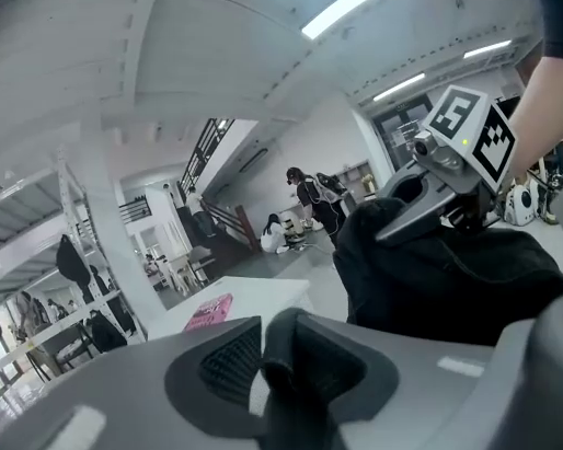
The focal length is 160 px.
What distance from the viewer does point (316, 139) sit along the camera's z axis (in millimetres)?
3474

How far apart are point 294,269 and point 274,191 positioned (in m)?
2.885

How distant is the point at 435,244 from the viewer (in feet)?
0.412

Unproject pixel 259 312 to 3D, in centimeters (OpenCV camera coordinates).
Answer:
(-7.3, 28.3, 48.8)

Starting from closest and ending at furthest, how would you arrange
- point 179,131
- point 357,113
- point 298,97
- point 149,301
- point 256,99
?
1. point 149,301
2. point 256,99
3. point 298,97
4. point 357,113
5. point 179,131

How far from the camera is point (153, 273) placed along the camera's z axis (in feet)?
16.309

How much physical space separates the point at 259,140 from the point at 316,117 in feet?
5.000

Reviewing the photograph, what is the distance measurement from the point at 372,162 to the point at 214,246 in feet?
12.736

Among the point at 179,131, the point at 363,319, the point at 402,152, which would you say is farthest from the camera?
the point at 179,131

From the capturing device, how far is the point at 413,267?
136 millimetres

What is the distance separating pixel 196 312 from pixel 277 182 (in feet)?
14.211

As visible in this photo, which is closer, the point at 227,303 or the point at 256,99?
the point at 227,303

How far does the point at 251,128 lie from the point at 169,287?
5.115 m

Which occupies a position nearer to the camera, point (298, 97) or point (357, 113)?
point (298, 97)

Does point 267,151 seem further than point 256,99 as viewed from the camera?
Yes

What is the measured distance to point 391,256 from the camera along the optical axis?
0.153 meters

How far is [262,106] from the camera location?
8.333ft

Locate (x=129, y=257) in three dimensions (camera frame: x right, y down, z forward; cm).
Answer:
(-119.4, 24.1, 101.3)

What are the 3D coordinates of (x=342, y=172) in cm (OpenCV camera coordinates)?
(128.5, -113.0, 333.2)

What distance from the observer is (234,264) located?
3934 millimetres

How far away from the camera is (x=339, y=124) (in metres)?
3.016

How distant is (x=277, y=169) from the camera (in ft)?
14.632

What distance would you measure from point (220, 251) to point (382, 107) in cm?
594.6
